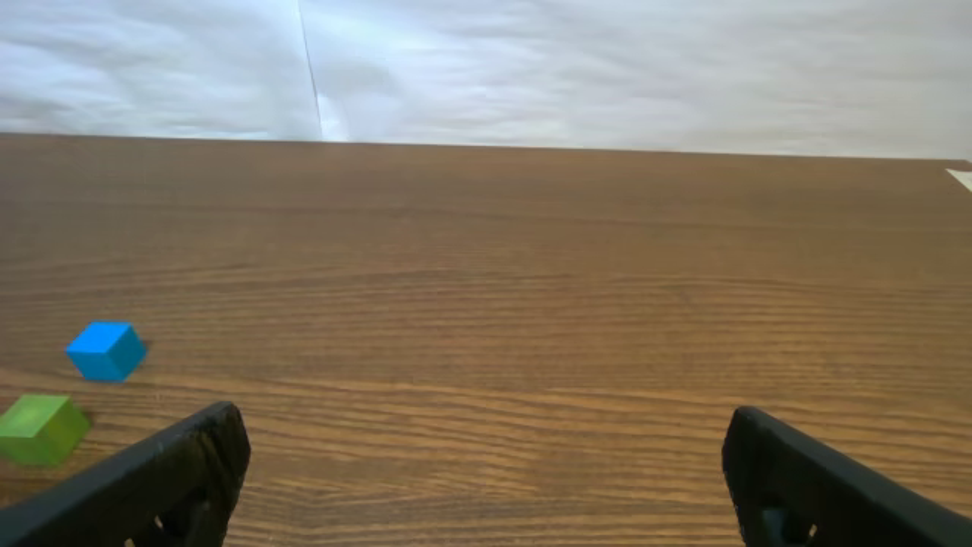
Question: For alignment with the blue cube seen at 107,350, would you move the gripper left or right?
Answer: The answer is left.

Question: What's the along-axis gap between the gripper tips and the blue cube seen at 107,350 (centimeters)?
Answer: I'd say 16.7 cm.

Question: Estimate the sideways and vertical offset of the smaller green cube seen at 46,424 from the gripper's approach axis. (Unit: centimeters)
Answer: It's 23.2 cm to the left and 11.6 cm down.

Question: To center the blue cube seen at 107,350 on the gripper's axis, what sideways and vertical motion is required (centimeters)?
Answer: To center the blue cube seen at 107,350 on the tool axis, the gripper moves 23.3 cm to the left and 10.7 cm down.

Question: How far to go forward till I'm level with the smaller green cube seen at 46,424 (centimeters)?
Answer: Roughly 11.4 cm ahead of the tips.

